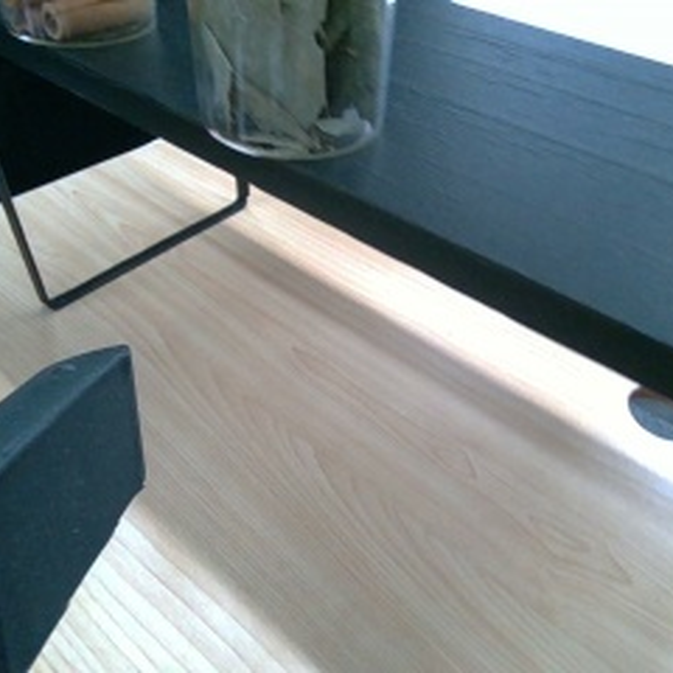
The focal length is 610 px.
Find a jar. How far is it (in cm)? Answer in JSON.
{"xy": [287, 54], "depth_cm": 18.0}
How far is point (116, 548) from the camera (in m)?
0.322
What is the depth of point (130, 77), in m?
0.238
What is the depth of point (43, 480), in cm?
6.9
